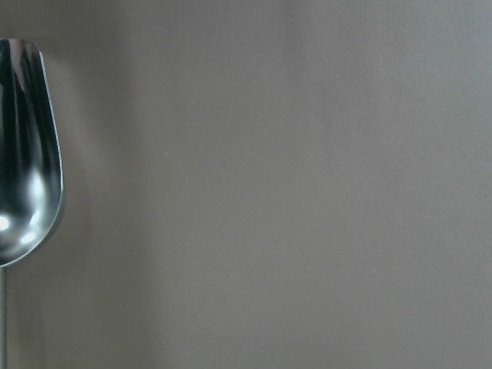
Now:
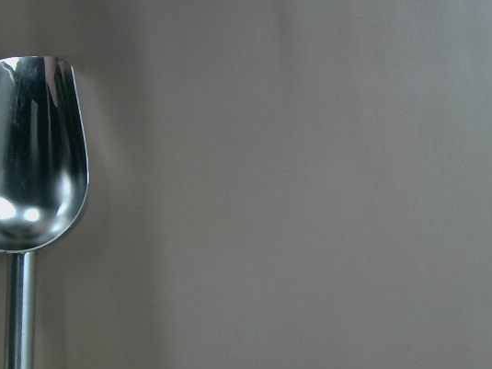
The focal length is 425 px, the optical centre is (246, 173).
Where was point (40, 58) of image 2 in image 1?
[5, 41]
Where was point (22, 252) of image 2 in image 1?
out of view
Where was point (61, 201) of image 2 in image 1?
[33, 207]
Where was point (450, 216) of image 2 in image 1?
[472, 220]
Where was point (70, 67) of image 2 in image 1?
[37, 50]
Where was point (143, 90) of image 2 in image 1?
[126, 78]
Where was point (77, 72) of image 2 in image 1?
[48, 57]
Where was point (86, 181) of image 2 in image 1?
[61, 183]
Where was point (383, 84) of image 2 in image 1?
[402, 71]
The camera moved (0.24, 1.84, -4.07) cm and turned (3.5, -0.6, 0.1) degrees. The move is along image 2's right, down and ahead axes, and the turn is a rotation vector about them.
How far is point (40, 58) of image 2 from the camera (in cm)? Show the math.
In image 1: (5, 41)
Lens distortion: small
Corrected for the turn = (5, 41) rotated by (-3.5, 0.6, -0.1) degrees = (15, 70)
Parallax in x = 15 − 40 = -25 px
Pixels from centre = 15 − 246 = -231 px
Depth = (focal length × move right − pixels from centre × move ahead) / parallax = (425 × 0.24 − (-231) × (-4.07)) / (-25) = (102 − 940.17) / (-25) = -838.17 / (-25) = 33.5 cm
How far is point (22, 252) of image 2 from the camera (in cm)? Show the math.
In image 1: out of view, so can't triangulate
Depth ≈ 29.3 cm
